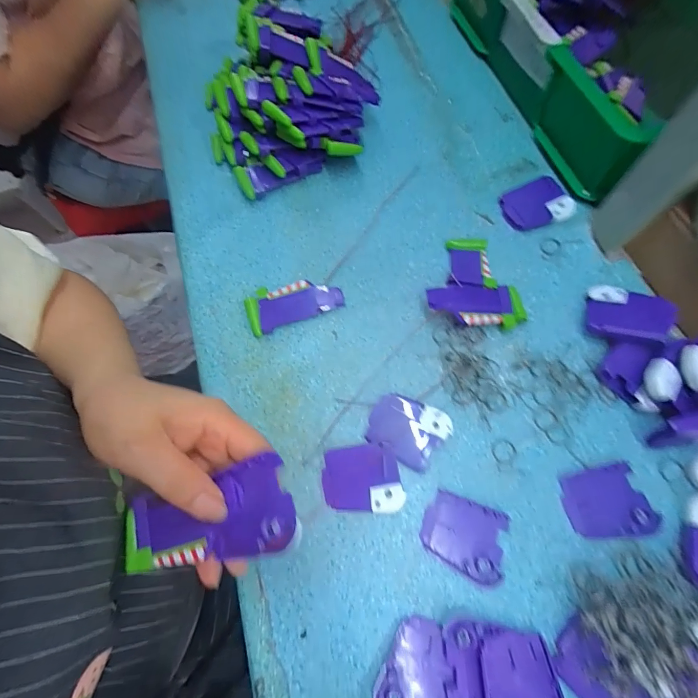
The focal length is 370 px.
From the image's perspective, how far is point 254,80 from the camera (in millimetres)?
382

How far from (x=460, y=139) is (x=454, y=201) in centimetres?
8.4

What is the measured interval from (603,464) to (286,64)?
1.564ft

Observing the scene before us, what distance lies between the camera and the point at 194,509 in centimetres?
20.1

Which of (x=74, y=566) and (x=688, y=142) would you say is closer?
(x=74, y=566)

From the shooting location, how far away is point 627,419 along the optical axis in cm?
29.8

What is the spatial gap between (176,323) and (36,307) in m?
0.498

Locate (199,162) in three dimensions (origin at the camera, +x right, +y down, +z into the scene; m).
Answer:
(-0.172, -0.214, 0.420)

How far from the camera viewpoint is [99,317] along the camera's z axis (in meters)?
0.307

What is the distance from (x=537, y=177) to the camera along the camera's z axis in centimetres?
37.7

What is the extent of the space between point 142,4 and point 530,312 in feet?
2.225

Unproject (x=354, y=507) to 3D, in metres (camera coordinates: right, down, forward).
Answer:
(0.005, 0.124, 0.286)

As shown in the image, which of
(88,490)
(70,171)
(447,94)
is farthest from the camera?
(70,171)

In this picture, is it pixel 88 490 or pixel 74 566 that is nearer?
pixel 74 566

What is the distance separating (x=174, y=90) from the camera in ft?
1.543

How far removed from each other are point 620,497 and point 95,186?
2.936 feet

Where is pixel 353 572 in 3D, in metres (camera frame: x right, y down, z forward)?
(0.003, 0.168, 0.274)

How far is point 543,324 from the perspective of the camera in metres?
0.333

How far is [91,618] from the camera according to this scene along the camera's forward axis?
201 millimetres

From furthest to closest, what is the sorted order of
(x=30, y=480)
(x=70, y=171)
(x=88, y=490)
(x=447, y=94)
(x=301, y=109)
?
(x=70, y=171)
(x=447, y=94)
(x=301, y=109)
(x=88, y=490)
(x=30, y=480)

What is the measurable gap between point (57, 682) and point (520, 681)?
0.883ft

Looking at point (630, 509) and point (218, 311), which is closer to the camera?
point (630, 509)

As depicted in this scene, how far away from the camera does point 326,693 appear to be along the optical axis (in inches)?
9.82
